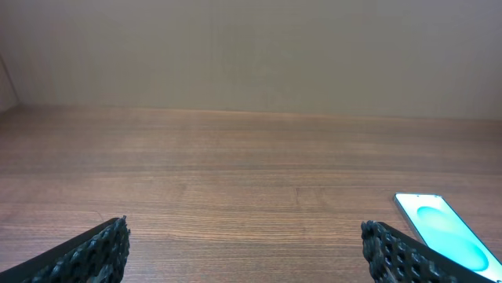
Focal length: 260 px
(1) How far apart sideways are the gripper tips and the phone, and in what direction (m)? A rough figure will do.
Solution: right 0.24
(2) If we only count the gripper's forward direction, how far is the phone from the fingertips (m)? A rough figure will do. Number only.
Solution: 0.17
